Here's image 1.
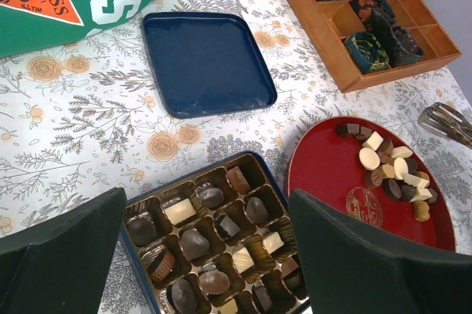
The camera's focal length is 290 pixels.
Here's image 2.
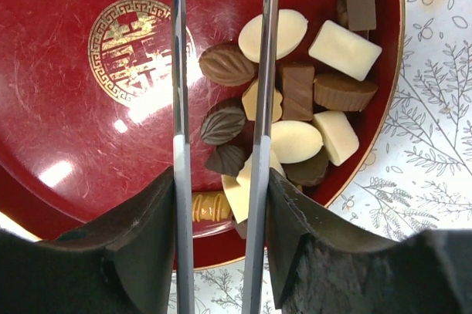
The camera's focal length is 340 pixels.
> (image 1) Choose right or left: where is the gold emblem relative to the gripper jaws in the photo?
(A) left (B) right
B
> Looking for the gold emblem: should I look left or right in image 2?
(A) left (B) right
A
